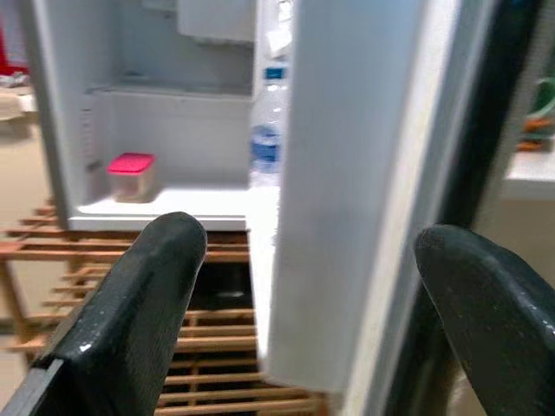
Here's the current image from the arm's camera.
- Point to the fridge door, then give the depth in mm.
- [348, 191], 208 mm
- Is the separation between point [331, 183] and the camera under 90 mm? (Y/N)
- N
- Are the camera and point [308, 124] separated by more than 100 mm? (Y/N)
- Y
